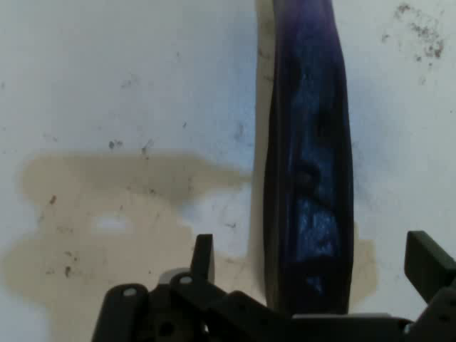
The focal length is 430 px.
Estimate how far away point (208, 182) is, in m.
0.23
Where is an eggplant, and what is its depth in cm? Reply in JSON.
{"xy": [308, 215], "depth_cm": 18.6}
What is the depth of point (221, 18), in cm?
22.4
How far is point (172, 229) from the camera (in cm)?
22.4
